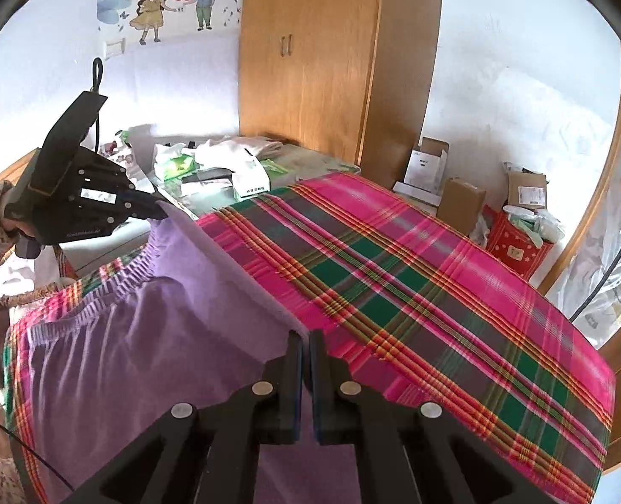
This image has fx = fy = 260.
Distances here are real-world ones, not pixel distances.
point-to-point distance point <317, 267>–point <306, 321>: 0.083m.
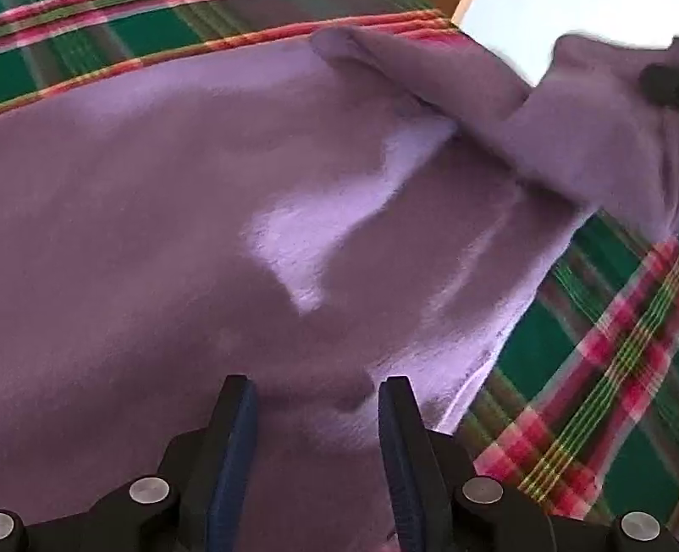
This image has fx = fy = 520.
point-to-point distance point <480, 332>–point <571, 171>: 0.086m.
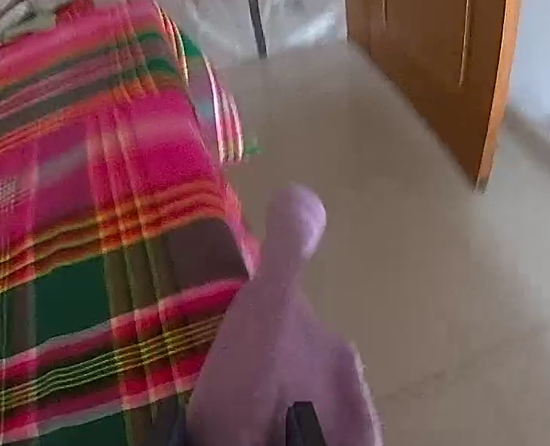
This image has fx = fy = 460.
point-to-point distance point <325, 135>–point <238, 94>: 0.429m.
